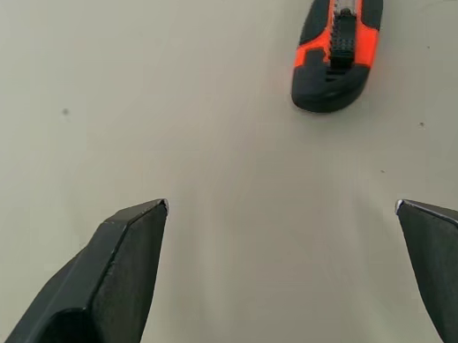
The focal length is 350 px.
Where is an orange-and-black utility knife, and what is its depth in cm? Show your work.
Position in the image: (335, 56)
Endpoints: (300, 39), (375, 51)
Size in the image = √((375 − 300)² + (51 − 39)²) = 76 px
Physical size ≈ 3.7 cm
Distance from the camera = focal length × physical size ÷ size in the image = 350 × 3.7 ÷ 76 = 17.0 cm
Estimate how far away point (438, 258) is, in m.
0.082
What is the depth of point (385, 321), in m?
0.138
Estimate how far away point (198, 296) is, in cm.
15.5
